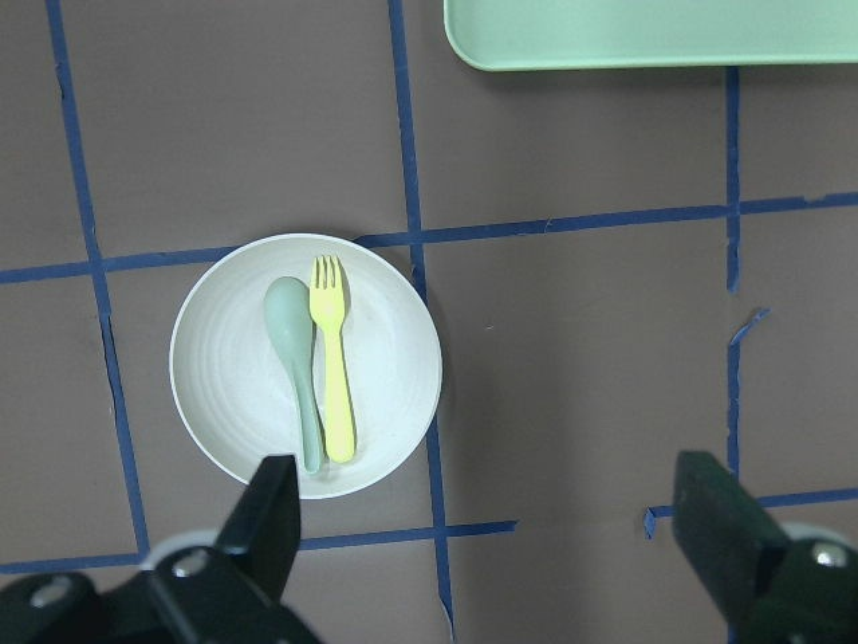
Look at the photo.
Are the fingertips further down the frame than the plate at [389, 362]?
Yes
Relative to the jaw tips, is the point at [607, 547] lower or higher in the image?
Lower
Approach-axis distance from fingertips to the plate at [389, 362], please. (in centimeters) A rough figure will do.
Roughly 31 centimeters
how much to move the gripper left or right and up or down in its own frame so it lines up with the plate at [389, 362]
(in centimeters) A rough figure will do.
Left by 6 centimeters and down by 6 centimeters
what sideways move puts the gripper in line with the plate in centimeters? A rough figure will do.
Left by 6 centimeters
